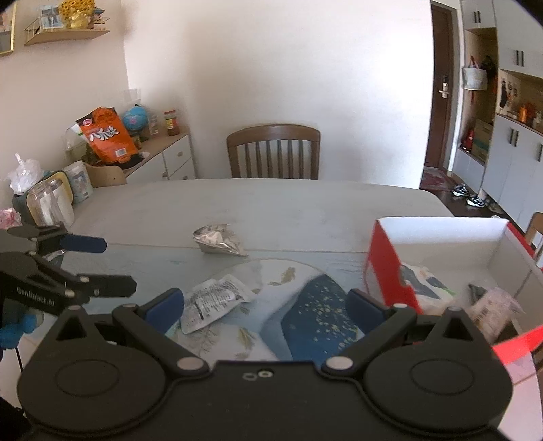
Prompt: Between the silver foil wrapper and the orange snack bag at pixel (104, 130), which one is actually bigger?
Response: the orange snack bag

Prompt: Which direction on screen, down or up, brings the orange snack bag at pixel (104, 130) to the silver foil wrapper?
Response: down

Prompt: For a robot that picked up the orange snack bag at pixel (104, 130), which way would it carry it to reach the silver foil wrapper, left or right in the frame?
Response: right

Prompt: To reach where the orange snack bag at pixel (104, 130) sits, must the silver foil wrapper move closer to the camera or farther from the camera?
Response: farther

